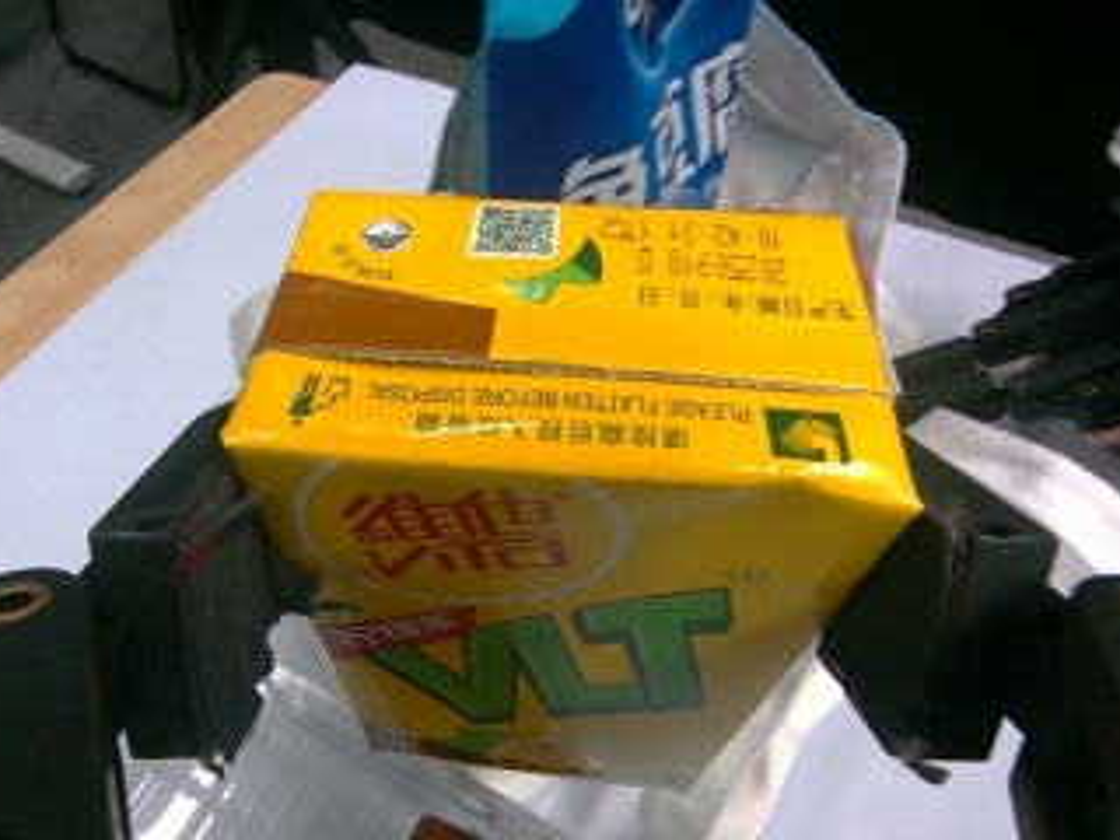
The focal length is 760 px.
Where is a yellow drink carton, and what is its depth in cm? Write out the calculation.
Location: (561, 526)
Edges: (241, 474), (919, 510)
Size in pixels = √((919 − 241)² + (510 − 474)²) = 679 px
True size ≈ 6.7 cm
Distance from the camera = focal length × true size / size in pixels = 760 × 6.7 / 679 = 7.5 cm
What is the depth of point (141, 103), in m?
1.63
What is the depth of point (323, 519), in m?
0.09
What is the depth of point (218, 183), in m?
0.50
